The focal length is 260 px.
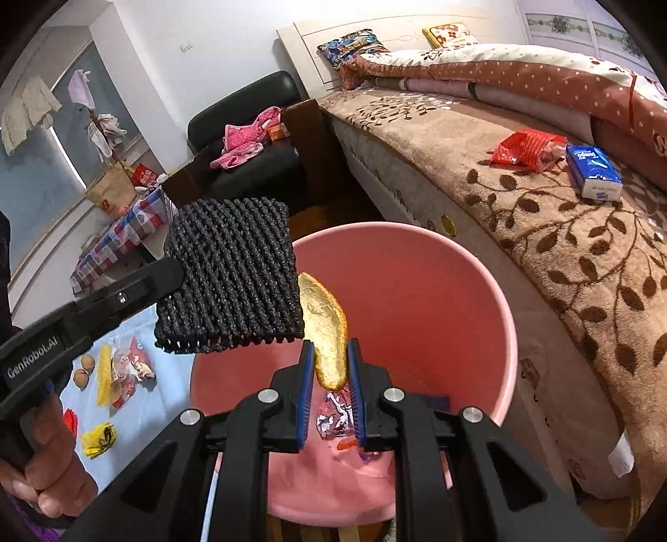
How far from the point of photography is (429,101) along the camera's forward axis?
0.495 m

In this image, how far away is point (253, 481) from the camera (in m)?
0.045

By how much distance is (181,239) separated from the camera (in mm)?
129

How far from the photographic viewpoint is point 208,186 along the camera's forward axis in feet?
3.932

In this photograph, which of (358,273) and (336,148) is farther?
(336,148)

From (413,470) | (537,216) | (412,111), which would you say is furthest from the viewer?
(412,111)

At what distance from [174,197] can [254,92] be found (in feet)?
2.768

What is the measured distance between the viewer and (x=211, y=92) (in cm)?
127.9

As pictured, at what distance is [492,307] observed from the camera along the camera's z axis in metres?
0.130

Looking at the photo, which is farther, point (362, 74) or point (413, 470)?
point (362, 74)

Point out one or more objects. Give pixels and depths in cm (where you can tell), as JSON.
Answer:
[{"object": "yellow net sleeve", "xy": [103, 373]}, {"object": "light blue cloth", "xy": [138, 417], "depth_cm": 20.2}, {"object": "yellow wrapper", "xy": [98, 438]}]

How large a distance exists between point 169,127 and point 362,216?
154.9 centimetres

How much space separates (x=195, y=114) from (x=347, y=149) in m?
1.264

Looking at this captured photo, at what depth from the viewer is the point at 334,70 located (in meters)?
1.226

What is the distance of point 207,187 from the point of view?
119.8cm

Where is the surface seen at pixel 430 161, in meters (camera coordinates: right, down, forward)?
(0.145, -0.180, 0.328)

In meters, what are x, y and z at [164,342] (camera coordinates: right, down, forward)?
(-0.081, 0.029, 0.103)

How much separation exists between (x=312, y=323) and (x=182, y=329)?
0.214 feet
